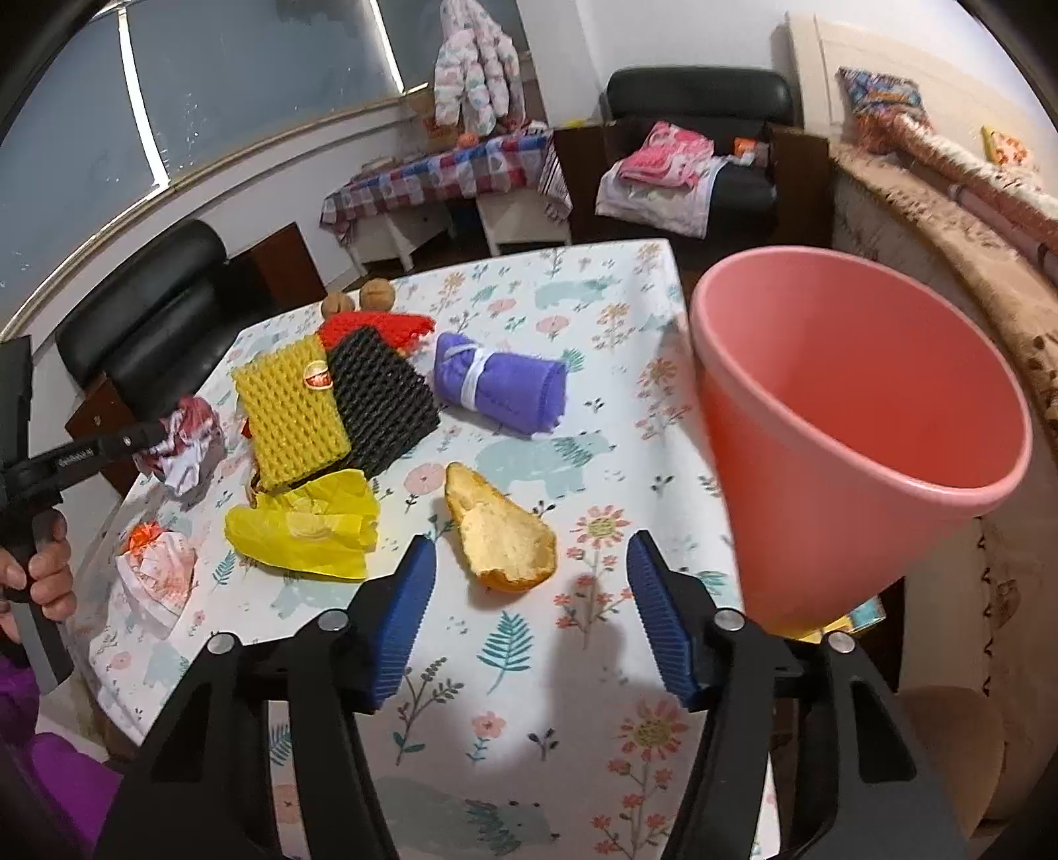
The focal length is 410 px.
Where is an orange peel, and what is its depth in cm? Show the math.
Position in the image: (503, 530)
Opposite edges: (466, 565), (513, 501)
Span in the image = √((513 - 466)² + (565 - 501)²) = 79 px
Real span ≈ 3.3 cm
Depth = focal length · real span / span in the image = 410 · 3.3 / 79 = 17.1 cm
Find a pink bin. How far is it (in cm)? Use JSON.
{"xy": [860, 411], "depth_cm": 25.7}
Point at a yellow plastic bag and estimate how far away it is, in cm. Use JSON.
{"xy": [305, 530], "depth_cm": 16.1}
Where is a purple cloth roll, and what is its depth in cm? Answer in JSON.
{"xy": [503, 384], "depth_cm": 20.4}
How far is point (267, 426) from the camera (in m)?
0.190
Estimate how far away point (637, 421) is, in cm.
19.8
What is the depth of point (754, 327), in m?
0.249
